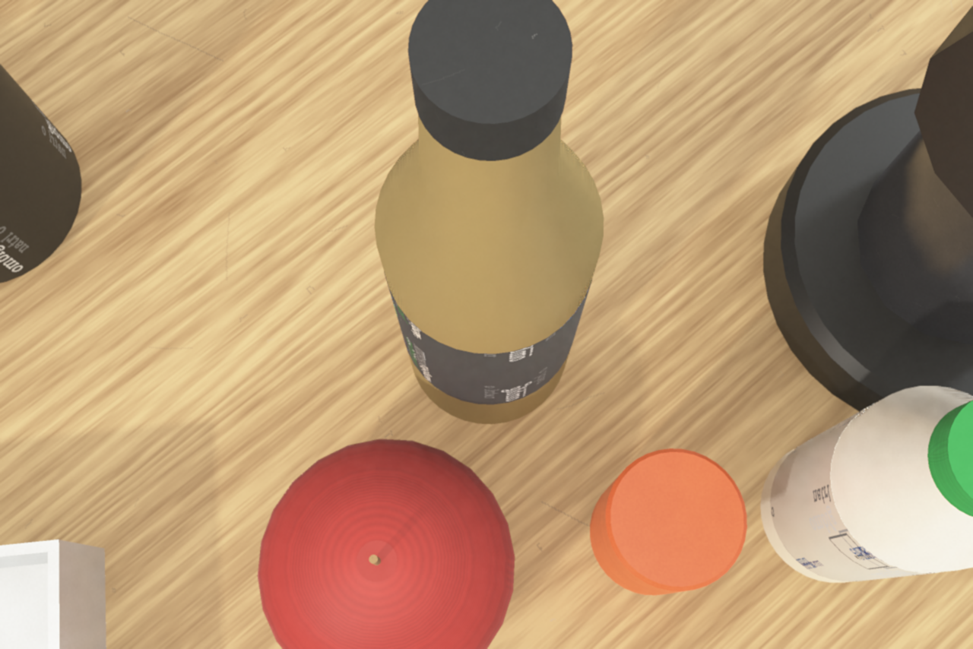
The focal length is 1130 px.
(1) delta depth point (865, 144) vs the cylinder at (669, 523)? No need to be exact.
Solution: 6 centimeters
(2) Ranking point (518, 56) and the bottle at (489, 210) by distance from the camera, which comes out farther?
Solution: the bottle at (489, 210)
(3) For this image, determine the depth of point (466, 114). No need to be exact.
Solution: 20 centimeters
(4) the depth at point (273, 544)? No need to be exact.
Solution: 35 centimeters
